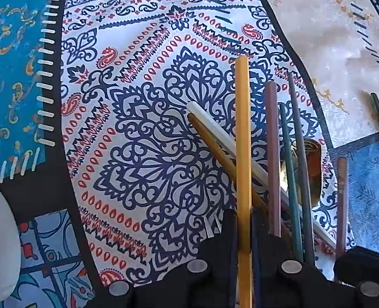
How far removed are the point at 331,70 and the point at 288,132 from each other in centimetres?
8.5

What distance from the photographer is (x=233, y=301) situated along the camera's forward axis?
2.72 inches

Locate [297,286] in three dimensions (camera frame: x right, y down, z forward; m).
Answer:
(0.031, 0.042, 0.066)

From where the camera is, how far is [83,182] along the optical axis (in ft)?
0.474

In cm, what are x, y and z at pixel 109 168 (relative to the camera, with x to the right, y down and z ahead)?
(-4.8, 0.9, 14.7)

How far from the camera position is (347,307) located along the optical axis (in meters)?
0.055

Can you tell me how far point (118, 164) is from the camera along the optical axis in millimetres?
148

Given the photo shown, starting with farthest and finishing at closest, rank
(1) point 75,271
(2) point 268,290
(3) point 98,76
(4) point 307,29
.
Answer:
(4) point 307,29 → (3) point 98,76 → (1) point 75,271 → (2) point 268,290

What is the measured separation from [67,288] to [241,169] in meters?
0.128

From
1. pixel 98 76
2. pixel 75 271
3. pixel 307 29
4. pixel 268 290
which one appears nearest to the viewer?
pixel 268 290

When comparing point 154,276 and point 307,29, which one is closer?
point 154,276

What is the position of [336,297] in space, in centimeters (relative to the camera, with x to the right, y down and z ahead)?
(4.3, 4.6, 6.0)

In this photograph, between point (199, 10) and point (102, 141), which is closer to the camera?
point (102, 141)

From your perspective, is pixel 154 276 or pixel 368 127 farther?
pixel 368 127

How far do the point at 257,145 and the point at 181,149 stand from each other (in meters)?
0.048

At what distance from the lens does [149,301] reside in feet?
0.231

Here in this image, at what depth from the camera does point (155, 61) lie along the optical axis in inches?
6.44

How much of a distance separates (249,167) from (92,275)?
0.110m

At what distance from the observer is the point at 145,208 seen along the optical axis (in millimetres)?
144

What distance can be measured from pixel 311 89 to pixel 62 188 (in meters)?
0.181

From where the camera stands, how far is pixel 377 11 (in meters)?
0.211

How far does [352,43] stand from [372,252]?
0.188m

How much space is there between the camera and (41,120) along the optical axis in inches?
5.88
